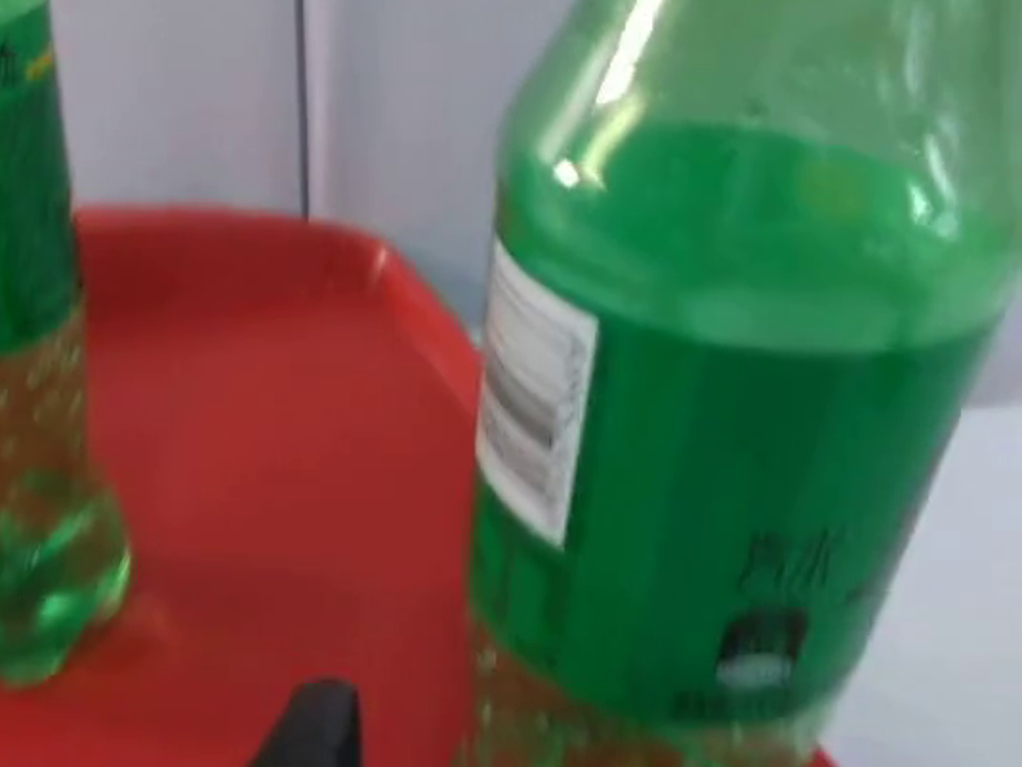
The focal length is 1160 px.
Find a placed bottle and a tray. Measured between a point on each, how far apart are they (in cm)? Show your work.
Placed bottle: at (717, 447), depth ≈ 12.8 cm
Tray: at (281, 430), depth ≈ 36.7 cm
Gap in the image plane ≈ 7.5 cm
Depth gap = 36.7 − 12.8 = 23.9 cm
Straight-line distance = √(gap in the image plane² + depth gap²) = √(7.5² + 23.9²) = 25.0 cm
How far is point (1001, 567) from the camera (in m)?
0.331
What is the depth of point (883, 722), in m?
0.283
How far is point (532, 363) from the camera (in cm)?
14.1
